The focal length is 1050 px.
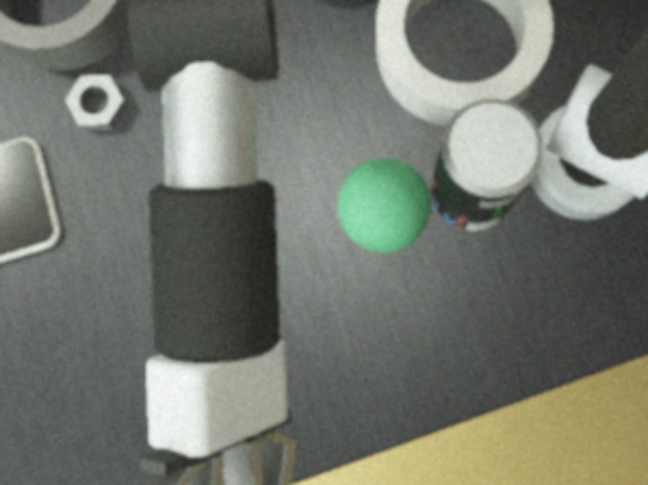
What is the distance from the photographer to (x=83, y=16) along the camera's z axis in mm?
653

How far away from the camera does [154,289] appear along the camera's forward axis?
1.529ft

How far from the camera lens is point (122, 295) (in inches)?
26.71

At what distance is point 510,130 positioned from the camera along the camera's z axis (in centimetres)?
54.2

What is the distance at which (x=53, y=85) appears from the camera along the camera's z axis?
2.292 ft

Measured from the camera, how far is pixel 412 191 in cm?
62.4
